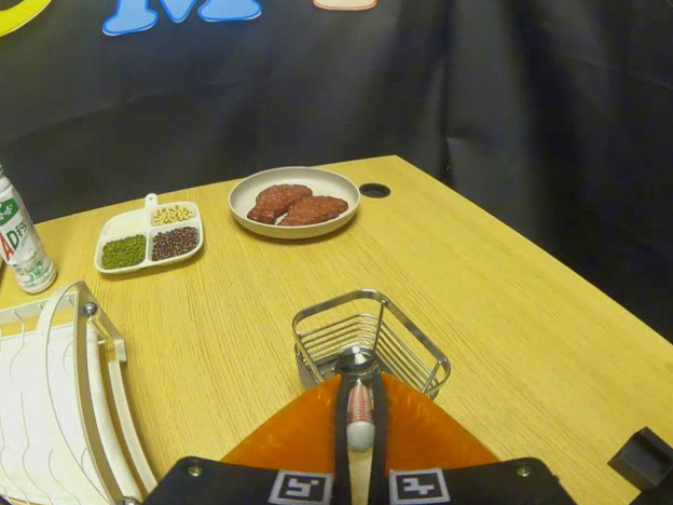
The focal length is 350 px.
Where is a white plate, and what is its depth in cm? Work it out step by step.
Position in the image: (321, 180)
Edges: (229, 202), (360, 202)
Apparent size = 360 - 229 = 131 px
Physical size ≈ 20.0 cm
Distance from the camera = focal length · physical size / apparent size = 350 · 20.0 / 131 = 53.4 cm
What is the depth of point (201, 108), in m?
0.631
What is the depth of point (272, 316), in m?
0.337
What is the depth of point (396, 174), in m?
0.645
